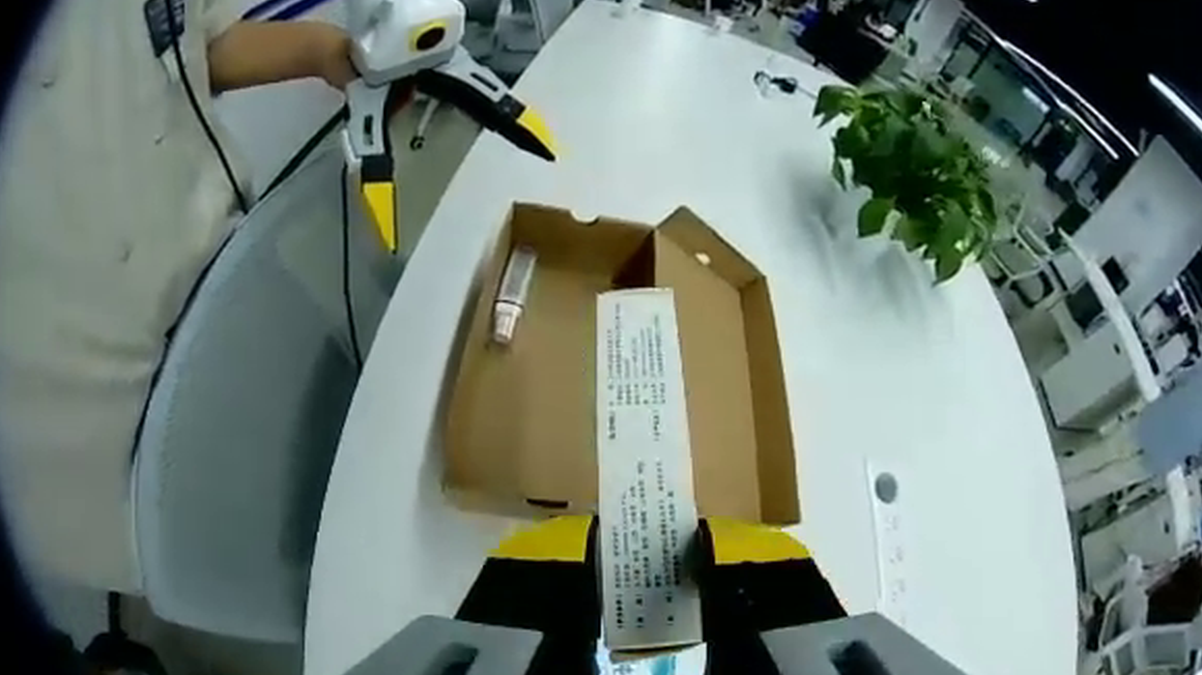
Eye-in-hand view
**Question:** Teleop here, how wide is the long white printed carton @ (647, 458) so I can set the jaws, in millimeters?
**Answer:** 26 millimeters

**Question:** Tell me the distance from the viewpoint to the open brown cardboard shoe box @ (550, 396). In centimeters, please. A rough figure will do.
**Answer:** 41 centimeters

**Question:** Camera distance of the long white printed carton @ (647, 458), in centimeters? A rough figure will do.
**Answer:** 12 centimeters

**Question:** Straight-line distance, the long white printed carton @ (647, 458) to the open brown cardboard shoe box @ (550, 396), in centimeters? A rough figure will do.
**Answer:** 30 centimeters

